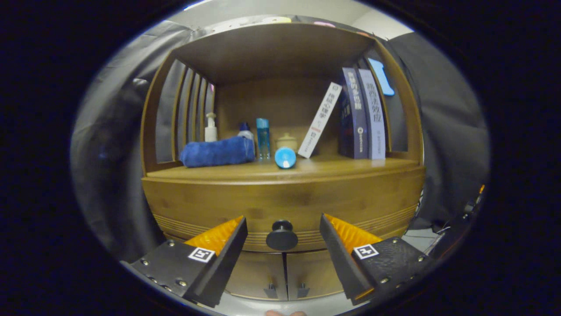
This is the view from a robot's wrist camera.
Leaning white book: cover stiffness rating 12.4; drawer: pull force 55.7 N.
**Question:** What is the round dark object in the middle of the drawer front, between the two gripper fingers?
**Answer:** It is a drawer knob.

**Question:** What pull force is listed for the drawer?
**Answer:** 55.7 N

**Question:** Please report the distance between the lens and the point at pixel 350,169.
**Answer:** The depth of the point at pixel 350,169 is 7.5 inches.

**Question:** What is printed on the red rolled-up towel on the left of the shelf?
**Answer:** The rolled-up towel is blue, not red.

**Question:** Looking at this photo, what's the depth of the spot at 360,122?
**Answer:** The range from the camera to the spot at 360,122 is 11.2 inches.

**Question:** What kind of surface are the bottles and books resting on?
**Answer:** They are resting on a brown wooden shelf.

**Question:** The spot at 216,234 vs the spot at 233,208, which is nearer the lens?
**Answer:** Between the spot at 216,234 and the spot at 233,208, the one closer to the camera is the spot at 216,234.

